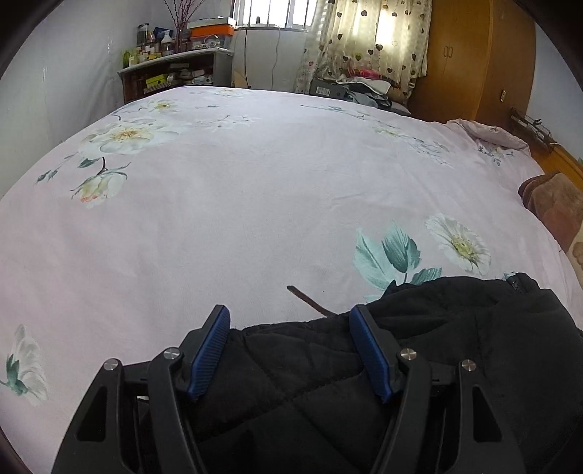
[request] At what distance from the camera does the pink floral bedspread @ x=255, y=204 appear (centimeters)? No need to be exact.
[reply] The pink floral bedspread @ x=255, y=204 sits about 20 cm away.
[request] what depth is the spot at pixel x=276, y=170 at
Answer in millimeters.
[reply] It's about 244 mm away.
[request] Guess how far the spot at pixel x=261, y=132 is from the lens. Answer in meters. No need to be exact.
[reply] About 0.32 m from the camera.
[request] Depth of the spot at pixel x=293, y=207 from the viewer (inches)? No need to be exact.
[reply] Roughly 8 in from the viewpoint.
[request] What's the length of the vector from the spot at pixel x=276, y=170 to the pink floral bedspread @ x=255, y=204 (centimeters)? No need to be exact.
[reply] roughly 7 cm
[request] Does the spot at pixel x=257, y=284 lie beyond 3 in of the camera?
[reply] yes
